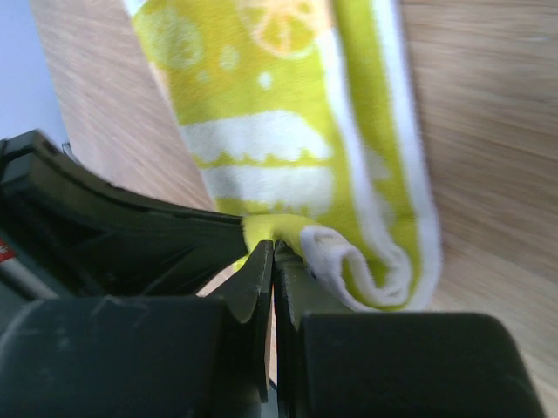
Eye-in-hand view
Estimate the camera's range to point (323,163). Roughly 5 inches
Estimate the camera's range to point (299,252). Roughly 5 inches
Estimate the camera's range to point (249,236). Roughly 8 inches
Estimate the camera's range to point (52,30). Roughly 18 inches
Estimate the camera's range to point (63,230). Roughly 5 inches
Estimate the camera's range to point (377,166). Roughly 5 inches
